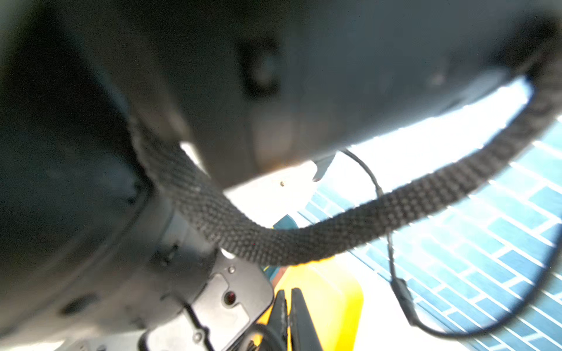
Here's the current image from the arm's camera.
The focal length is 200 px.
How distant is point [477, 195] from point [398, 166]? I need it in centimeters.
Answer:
15.3 centimeters
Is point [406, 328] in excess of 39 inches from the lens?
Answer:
no
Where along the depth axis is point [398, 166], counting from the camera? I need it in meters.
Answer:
0.453 meters
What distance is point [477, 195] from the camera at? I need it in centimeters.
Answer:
40.0 centimeters
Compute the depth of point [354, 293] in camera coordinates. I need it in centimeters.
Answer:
43.9 centimeters
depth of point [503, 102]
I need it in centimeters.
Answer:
33.5 centimeters
